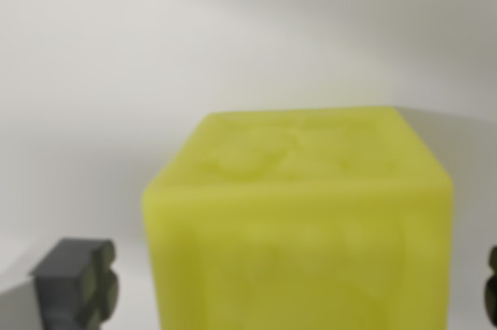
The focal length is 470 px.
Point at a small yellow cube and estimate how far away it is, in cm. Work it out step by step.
Location: (297, 225)
Edges: (147, 230), (449, 230)
Span in pixels = 449 - 147 = 302 px
True span: about 5.6 cm
Distance from the camera = focal length * true span / span in pixels = 470 * 5.6 / 302 = 8.7 cm
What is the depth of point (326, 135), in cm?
11.3
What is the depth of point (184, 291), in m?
0.090
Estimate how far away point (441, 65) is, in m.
0.128
